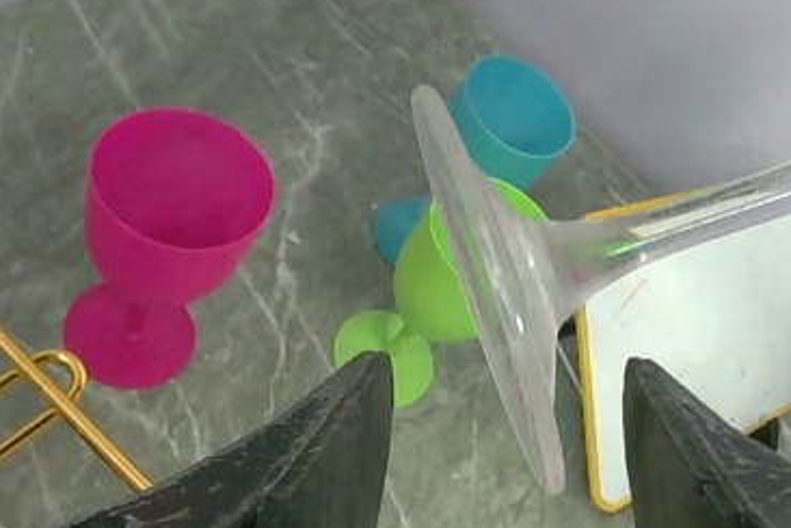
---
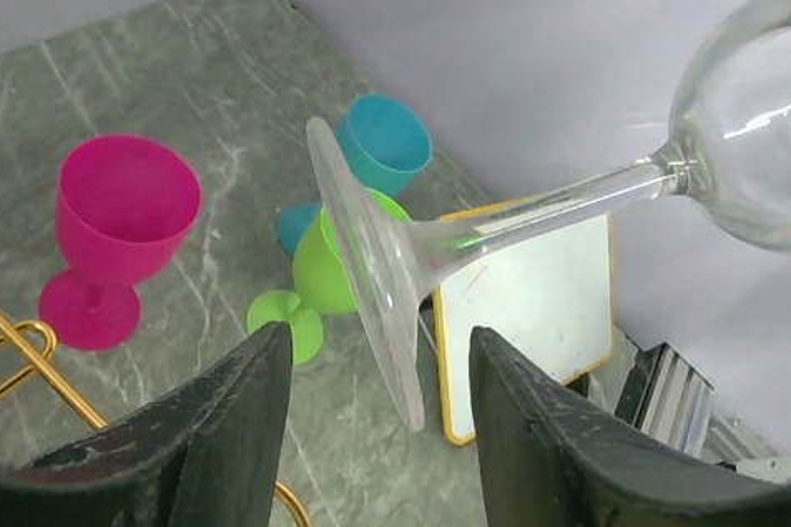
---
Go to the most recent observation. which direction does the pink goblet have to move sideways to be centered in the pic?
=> right
